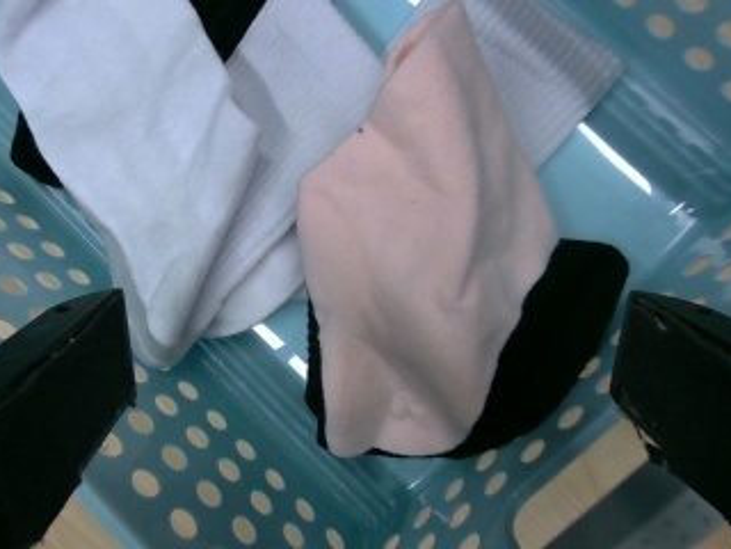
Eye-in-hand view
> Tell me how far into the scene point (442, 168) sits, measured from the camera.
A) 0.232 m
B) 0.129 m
B
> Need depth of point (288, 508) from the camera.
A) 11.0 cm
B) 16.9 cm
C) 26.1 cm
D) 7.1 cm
B
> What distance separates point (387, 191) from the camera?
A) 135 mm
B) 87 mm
A
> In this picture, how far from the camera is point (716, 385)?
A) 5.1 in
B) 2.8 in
B
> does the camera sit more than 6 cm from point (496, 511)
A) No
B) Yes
B
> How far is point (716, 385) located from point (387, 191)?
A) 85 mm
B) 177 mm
A
